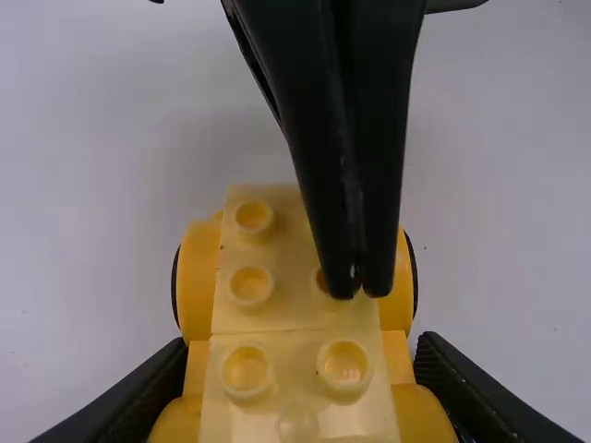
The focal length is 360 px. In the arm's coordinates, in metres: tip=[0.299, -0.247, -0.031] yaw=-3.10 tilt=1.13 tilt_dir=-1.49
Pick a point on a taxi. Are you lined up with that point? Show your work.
Taxi: pixel (233, 318)
Where the gripper would land, going straight down: (305, 355)
Error right in the picture ≈ -0.012 m
Error up in the picture ≈ -0.002 m
Picture right, in the arm's axes = (cos(yaw), sin(yaw)) = (cos(-3.10), sin(-3.10)) = (-0.999, -0.042)
Picture up, in the arm's axes = (-sin(yaw), cos(yaw)) = (0.042, -0.999)
Move = error right × picture right + error up × picture up = -0.012 × (-0.999, -0.042) + (-0.002) × (0.042, -0.999) = (0.012, 0.003) m
Goal = tip + move = (0.299, -0.247) + (0.012, 0.003) = (0.311, -0.244) m
Length of the move = √(0.012² + 0.003²) = 0.012 m
Lined up (within 0.02 m)? 0.012 < 0.02, so yes
